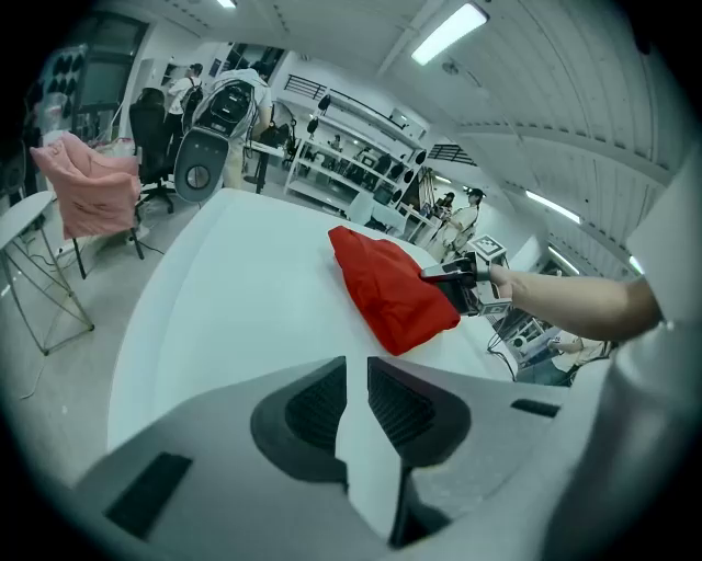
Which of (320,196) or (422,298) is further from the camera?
(320,196)

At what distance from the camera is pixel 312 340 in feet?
0.565

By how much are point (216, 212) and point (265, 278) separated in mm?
191

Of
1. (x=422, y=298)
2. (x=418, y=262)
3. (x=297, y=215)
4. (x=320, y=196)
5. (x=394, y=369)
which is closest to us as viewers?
(x=394, y=369)

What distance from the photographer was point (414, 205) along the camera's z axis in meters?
3.600

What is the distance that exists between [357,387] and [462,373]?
0.703 ft

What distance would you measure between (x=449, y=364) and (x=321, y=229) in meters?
0.388

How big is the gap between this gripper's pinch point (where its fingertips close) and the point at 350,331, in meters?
0.100

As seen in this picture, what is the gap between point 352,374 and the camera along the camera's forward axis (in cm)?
16.4

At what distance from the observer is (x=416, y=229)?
3.982 meters

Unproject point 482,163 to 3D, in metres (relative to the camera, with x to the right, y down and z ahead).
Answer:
(3.043, -2.691, 2.894)

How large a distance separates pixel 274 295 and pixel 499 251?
16.00 inches

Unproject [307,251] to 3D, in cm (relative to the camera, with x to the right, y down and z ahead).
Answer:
(-8.5, -4.6, 29.5)

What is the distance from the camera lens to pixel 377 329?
0.736 feet

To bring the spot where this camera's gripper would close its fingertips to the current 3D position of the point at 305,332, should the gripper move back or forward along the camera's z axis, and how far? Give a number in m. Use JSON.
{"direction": "forward", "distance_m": 0.066}

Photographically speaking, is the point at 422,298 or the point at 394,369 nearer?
the point at 394,369

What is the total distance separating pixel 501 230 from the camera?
3960 mm

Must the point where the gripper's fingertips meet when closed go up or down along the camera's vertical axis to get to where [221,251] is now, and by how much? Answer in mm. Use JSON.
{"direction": "up", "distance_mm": 88}

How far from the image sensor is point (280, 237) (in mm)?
286

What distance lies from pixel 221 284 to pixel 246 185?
3.002 metres

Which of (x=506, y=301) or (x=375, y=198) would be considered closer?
(x=506, y=301)

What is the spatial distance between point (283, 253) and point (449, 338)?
0.352 meters

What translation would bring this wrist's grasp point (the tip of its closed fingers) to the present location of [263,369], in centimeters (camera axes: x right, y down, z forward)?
(-8.8, 3.0, 1.5)

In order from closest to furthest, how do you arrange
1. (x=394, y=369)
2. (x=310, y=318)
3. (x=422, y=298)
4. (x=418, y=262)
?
(x=394, y=369)
(x=310, y=318)
(x=422, y=298)
(x=418, y=262)

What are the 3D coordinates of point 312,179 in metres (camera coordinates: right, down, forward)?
(-1.016, -2.349, 3.590)

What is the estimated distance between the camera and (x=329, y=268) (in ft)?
0.939

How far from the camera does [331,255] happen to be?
0.322 meters
